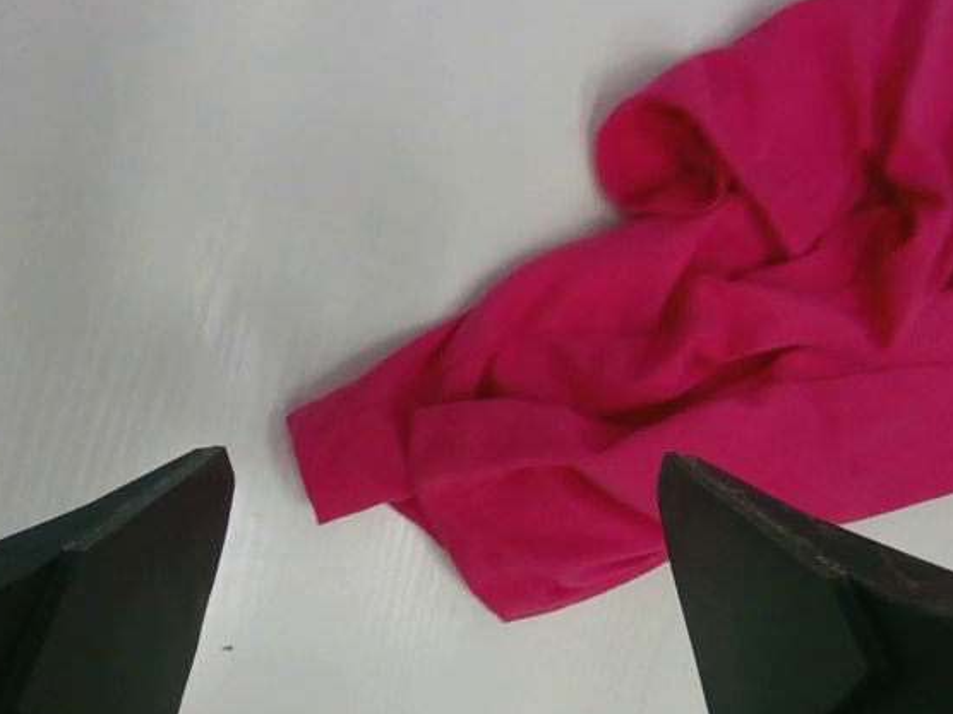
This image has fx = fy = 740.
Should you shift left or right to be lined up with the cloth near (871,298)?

Going by the photo, right.

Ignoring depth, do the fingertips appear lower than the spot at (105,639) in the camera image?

No.

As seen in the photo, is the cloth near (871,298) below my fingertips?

No.

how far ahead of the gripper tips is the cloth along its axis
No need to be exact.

Approx. 129mm.

